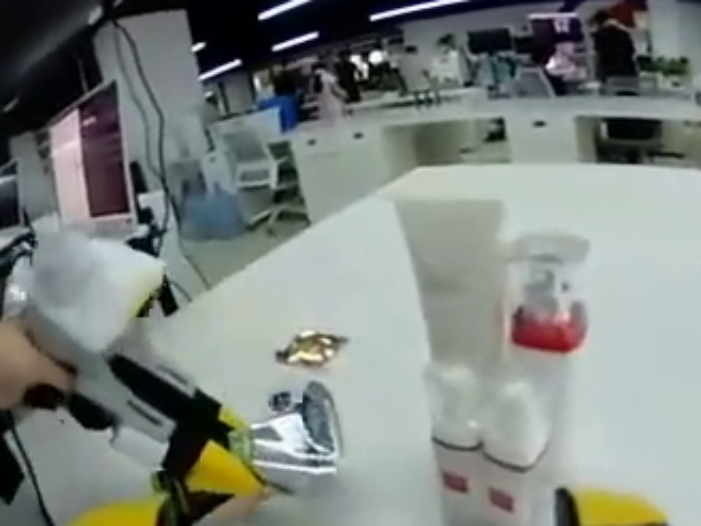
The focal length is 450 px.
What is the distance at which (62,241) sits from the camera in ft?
0.68

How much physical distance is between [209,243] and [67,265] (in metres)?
3.58

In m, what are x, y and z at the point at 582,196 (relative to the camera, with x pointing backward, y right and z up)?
(-0.770, 0.441, 0.134)

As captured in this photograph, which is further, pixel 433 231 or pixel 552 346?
pixel 433 231

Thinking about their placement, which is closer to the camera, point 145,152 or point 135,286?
point 135,286

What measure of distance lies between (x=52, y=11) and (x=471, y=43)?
16.857 ft

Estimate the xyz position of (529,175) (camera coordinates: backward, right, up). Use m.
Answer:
(-0.970, 0.412, 0.209)

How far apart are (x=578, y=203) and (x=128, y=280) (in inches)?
29.63

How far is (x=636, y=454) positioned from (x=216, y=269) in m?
2.98

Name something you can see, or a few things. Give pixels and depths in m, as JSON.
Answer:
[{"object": "pump bottle", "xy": [546, 326], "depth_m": 0.201}, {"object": "white tube", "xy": [450, 294], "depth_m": 0.237}, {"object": "silver tube", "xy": [303, 433], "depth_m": 0.272}]

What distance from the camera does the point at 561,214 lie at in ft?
2.31

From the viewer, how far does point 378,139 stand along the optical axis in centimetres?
271.1

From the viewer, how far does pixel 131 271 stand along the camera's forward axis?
0.23m

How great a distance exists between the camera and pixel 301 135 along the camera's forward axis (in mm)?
3084

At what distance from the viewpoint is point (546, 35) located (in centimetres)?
398.1

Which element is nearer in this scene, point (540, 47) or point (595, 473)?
point (595, 473)

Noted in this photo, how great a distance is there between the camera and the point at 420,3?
15.861 feet

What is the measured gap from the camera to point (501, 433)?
0.18m
